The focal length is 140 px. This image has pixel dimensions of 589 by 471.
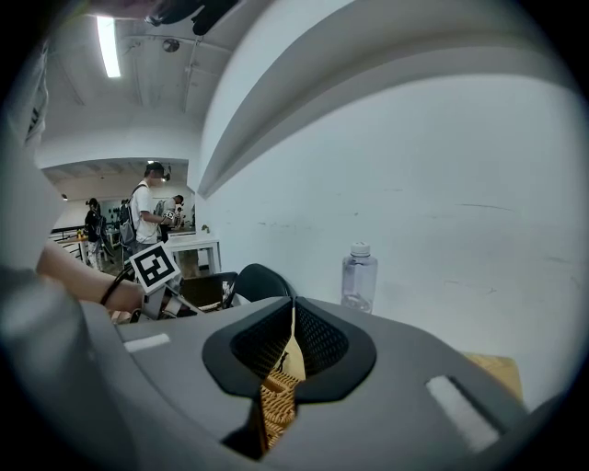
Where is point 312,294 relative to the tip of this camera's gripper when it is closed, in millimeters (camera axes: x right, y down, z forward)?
(61, 159, 323)

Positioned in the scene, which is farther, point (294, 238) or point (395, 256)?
point (294, 238)

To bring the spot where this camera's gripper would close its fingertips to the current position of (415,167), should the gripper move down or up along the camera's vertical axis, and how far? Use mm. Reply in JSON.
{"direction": "up", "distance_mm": 171}

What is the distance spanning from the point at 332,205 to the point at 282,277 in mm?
353

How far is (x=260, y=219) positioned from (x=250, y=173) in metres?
0.276

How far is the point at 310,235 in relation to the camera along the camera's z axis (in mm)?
423

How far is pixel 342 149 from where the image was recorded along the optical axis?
0.315 metres

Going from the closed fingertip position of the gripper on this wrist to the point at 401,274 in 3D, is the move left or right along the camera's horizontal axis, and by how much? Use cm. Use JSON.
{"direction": "right", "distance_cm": 22.3}

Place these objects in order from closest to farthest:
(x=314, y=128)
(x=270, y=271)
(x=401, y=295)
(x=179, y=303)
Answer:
(x=179, y=303)
(x=401, y=295)
(x=314, y=128)
(x=270, y=271)

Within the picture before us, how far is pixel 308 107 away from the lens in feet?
1.227

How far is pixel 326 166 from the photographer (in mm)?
358

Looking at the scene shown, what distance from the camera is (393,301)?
248 mm

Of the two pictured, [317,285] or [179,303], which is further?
[317,285]

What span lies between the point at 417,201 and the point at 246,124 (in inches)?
28.93

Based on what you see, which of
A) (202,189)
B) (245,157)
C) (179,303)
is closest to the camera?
(179,303)

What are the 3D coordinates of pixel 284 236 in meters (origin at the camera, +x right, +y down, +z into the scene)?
(-0.042, 0.025, 0.520)

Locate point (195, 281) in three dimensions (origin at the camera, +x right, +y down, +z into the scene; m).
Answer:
(-0.628, 0.325, 0.731)

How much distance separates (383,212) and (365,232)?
0.190 feet

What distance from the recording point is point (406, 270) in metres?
0.231

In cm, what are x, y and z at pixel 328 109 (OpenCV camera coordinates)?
(9.3, -35.0, 32.5)

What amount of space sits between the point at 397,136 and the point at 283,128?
420 millimetres

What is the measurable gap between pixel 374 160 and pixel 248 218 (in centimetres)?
66.9

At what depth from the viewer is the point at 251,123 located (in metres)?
0.550

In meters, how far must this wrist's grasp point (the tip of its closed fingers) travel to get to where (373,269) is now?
0.162

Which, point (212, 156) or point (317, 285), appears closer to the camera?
point (317, 285)

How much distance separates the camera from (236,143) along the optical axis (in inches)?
28.62

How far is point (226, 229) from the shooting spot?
1.138m
